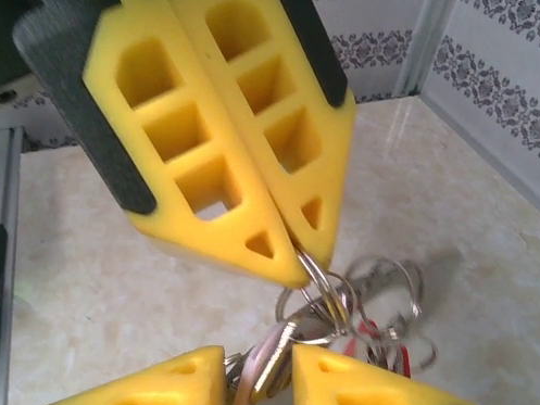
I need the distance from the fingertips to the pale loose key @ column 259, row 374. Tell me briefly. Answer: About 0.003 m from the pale loose key @ column 259, row 374.
